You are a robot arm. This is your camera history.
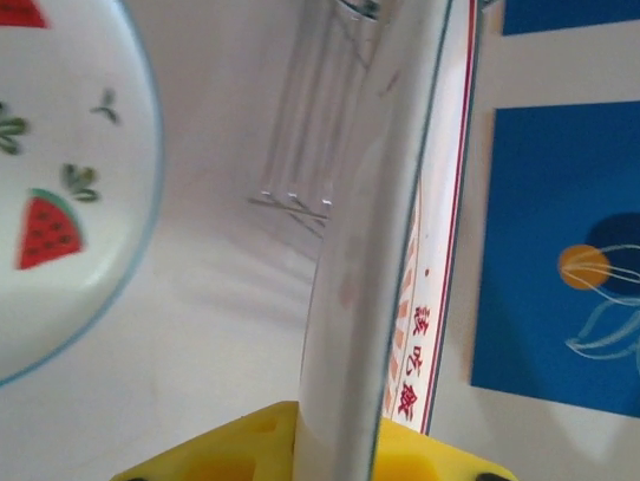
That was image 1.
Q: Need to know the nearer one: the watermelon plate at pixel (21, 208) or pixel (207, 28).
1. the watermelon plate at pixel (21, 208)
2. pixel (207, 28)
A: 1.
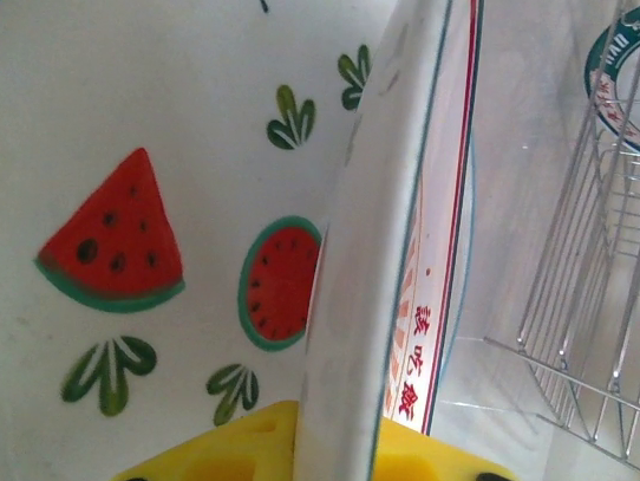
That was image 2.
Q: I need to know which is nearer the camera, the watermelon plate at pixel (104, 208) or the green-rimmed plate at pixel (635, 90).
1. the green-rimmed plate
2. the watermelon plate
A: 2.
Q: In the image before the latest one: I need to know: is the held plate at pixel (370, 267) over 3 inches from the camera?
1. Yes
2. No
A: 2.
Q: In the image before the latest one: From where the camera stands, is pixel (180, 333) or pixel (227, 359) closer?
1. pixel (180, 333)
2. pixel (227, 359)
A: 1.
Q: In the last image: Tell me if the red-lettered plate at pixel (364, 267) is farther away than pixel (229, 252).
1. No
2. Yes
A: 1.
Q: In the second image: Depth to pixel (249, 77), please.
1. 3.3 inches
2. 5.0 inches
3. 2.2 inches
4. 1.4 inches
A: 2.
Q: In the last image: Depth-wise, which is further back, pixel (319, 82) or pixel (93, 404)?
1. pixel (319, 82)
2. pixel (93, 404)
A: 1.
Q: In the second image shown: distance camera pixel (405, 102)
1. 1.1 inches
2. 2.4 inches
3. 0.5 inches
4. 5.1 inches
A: 2.
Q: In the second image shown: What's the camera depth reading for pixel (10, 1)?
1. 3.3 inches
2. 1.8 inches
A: 1.
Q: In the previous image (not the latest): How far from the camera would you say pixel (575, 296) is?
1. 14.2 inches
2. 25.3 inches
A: 2.
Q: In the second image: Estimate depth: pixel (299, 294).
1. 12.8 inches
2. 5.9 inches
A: 2.
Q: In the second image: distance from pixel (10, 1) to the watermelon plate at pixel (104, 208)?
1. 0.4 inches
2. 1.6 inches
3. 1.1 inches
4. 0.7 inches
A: 2.
